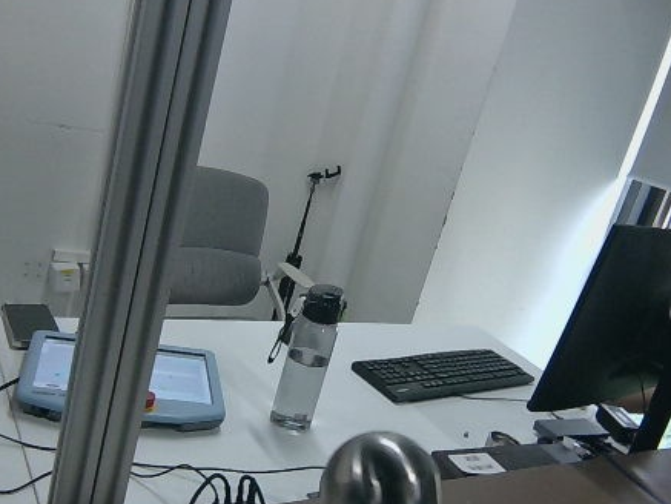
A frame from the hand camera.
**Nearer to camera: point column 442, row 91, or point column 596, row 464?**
Point column 596, row 464.

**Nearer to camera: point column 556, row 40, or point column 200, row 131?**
Point column 200, row 131.

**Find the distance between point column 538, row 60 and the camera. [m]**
~2.38 meters.

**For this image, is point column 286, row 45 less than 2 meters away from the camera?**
No.

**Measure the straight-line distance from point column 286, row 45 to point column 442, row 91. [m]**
~0.61 meters.

